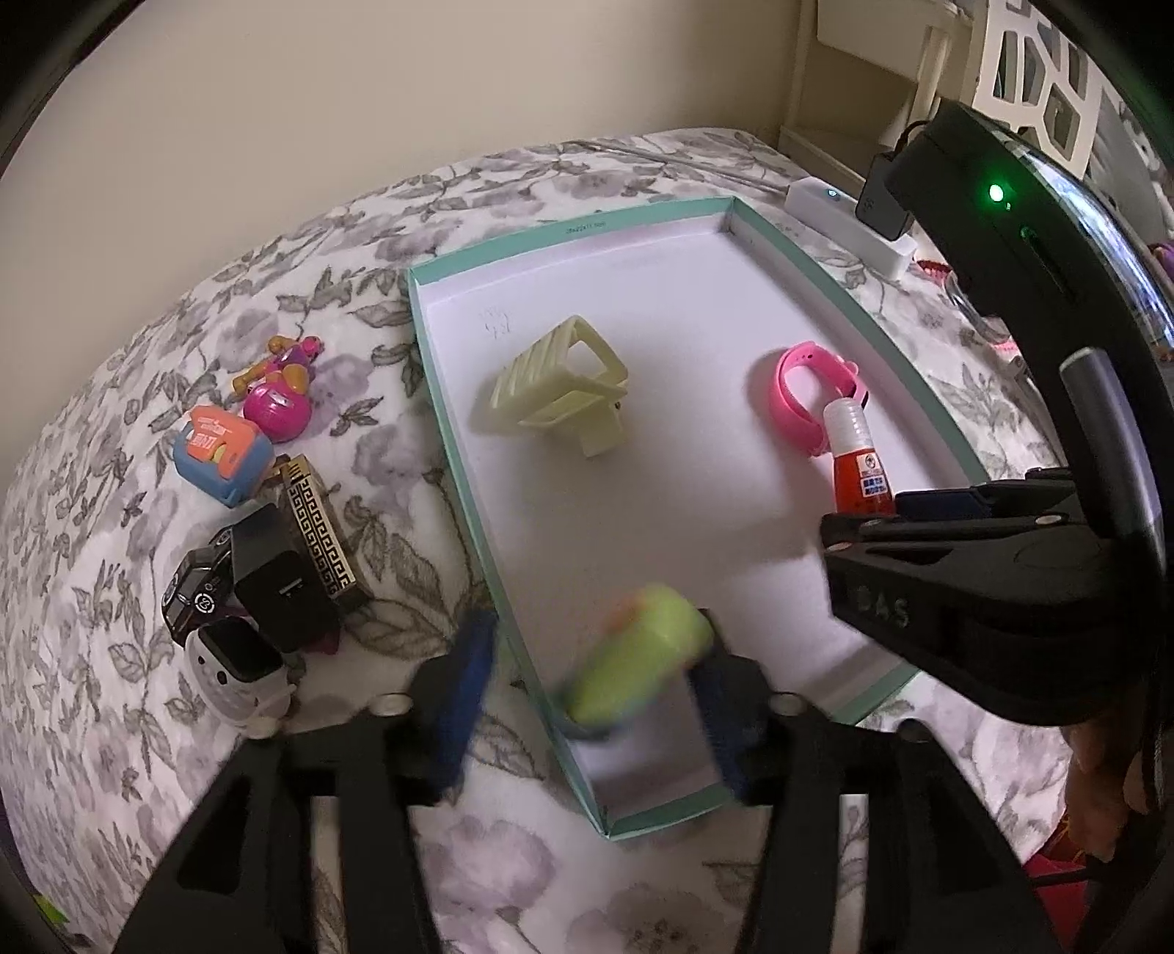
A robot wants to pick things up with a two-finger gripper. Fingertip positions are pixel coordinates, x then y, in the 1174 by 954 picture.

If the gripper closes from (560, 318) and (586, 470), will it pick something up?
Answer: Yes

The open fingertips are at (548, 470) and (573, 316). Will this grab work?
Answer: Yes

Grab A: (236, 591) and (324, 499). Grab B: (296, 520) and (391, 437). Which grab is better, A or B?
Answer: A

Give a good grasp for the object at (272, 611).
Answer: [[230, 602], [351, 505]]

